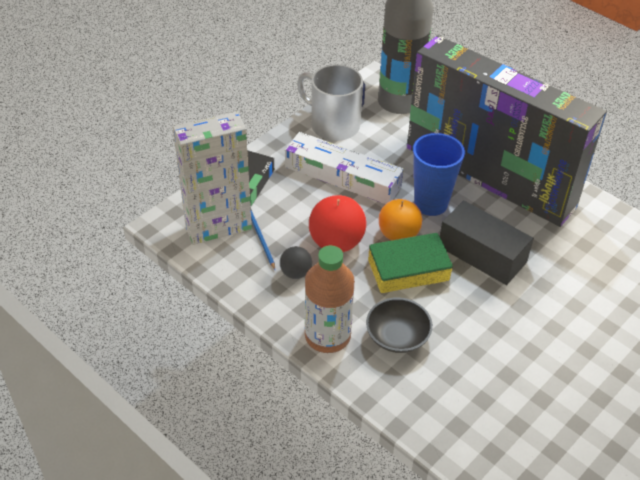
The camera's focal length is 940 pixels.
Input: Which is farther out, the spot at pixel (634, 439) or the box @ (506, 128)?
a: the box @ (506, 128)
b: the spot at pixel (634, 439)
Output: a
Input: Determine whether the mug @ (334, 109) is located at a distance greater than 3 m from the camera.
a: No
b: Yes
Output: a
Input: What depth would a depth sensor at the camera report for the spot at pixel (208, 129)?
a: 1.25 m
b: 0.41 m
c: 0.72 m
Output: a
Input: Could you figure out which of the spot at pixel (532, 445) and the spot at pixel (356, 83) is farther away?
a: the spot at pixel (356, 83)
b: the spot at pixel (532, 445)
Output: a
